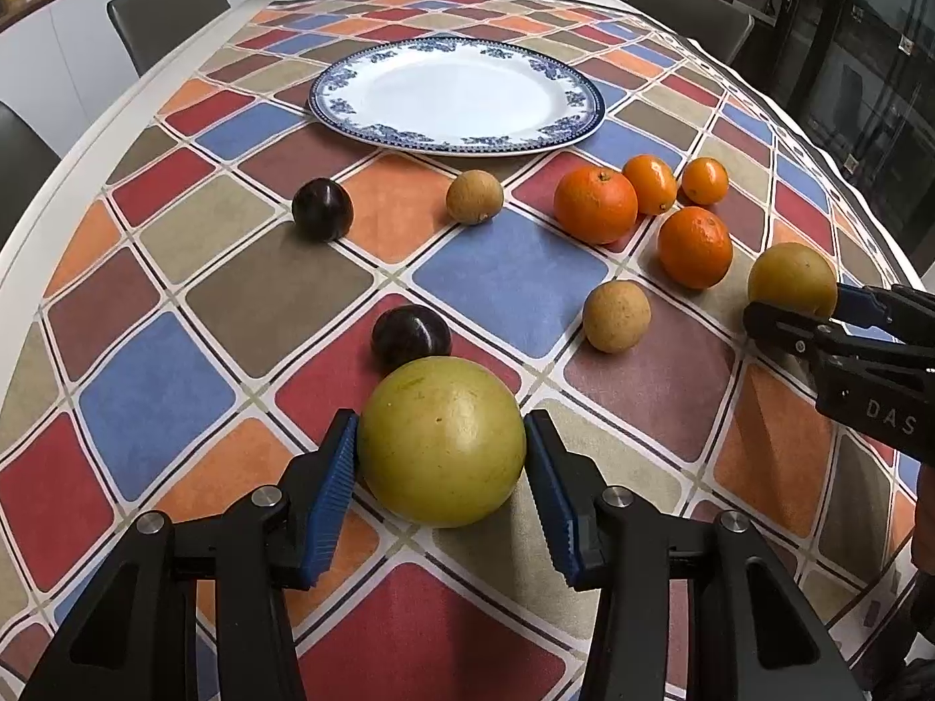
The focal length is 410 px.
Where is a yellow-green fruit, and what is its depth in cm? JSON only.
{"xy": [440, 435], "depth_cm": 9.2}
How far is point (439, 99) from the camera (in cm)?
26.9
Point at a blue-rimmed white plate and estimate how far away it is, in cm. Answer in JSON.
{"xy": [440, 93], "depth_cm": 27.6}
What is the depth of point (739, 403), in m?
0.143
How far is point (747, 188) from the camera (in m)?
0.241
